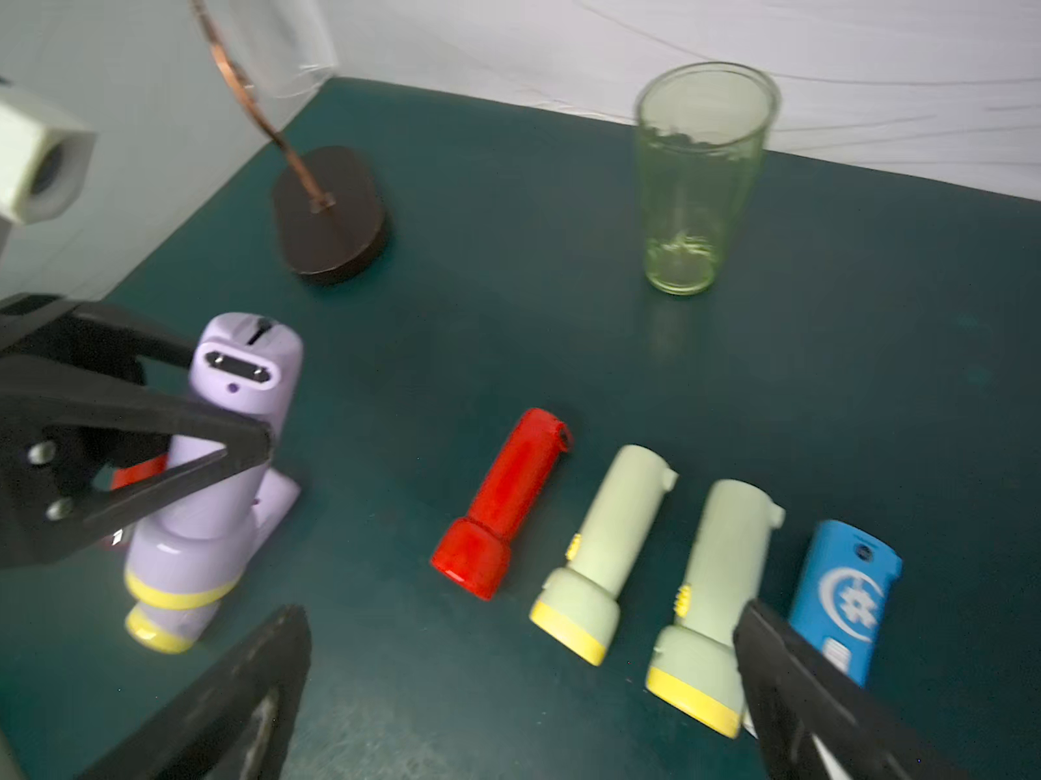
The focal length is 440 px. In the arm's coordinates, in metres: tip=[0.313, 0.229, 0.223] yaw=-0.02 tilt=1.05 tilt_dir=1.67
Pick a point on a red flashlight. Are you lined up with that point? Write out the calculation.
Red flashlight: at (471, 556)
Where the gripper would land if lowered vertically: (580, 666)
Error right in the picture ≈ -0.060 m
Error up in the picture ≈ 0.053 m
Picture right, in the arm's axes = (cos(yaw), sin(yaw)) = (cos(-0.02), sin(-0.02)) = (1.000, -0.020)
Picture up, in the arm's axes = (-sin(yaw), cos(yaw)) = (0.020, 1.000)
Move = error right · picture right + error up · picture up = -0.060 · (1.000, -0.020) + 0.053 · (0.020, 1.000) = (-0.059, 0.054) m
Goal = tip + move = (0.313, 0.229) + (-0.059, 0.054) = (0.254, 0.283) m
Distance to move = √((-0.059)² + 0.054²) = 0.080 m
Lined up (within 0.02 m)? 0.080 ≥ 0.02, so no
